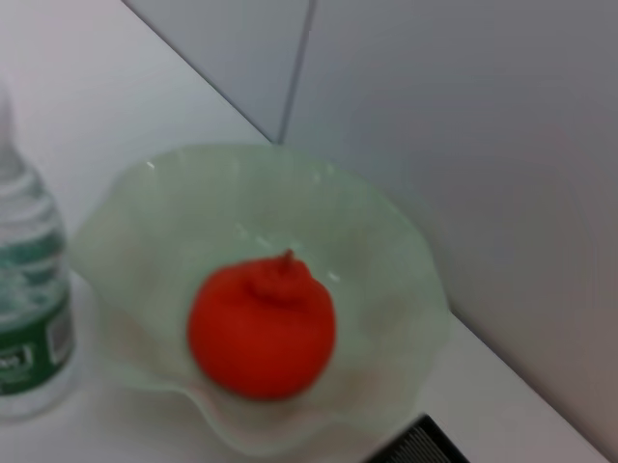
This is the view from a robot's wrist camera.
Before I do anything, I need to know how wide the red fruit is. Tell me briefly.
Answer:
I'd put it at 8 cm.
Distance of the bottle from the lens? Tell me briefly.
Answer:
Close to 27 cm.
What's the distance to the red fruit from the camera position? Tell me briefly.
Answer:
It's roughly 31 cm from the lens.
